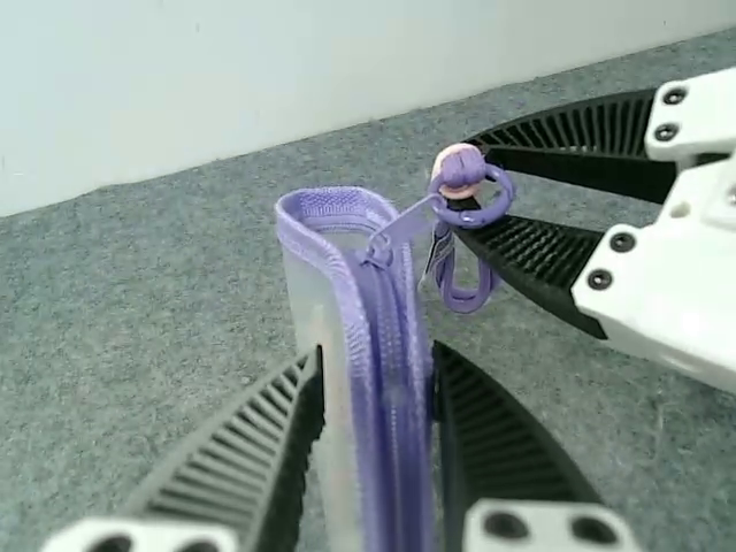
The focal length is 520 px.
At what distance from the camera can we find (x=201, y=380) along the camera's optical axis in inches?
14.42

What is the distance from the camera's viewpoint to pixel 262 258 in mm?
436

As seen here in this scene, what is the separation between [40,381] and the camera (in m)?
0.373

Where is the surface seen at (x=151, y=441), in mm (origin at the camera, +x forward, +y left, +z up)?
(340, 140, -107)

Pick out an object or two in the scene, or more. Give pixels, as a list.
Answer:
- rounded pink bead (453,148)
- purple ring (490,194)
- looped purple cord (461,286)

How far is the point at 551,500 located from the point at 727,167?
0.278 ft

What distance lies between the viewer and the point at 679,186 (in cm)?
12.1

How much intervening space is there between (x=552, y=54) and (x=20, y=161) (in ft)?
1.780

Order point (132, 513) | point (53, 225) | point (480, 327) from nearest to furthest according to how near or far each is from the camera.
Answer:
point (132, 513), point (480, 327), point (53, 225)

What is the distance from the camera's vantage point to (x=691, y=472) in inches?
12.16

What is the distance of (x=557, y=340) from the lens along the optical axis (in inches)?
14.53

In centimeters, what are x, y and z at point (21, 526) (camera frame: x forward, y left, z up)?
(31.0, 20.8, -15.0)

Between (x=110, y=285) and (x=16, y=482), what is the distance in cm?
15.8

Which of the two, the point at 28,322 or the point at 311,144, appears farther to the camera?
the point at 311,144

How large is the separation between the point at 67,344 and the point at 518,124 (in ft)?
1.207

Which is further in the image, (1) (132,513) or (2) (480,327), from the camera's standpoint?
(2) (480,327)

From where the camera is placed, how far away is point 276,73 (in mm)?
483

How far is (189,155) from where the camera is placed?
509 mm
